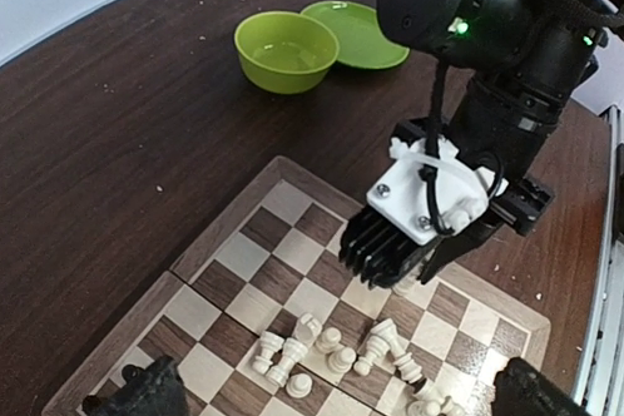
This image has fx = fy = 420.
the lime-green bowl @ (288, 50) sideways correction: 6.2 cm to the left
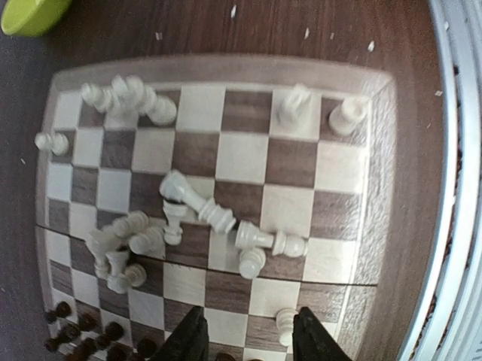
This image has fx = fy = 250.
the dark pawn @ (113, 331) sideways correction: 10.9 cm to the left
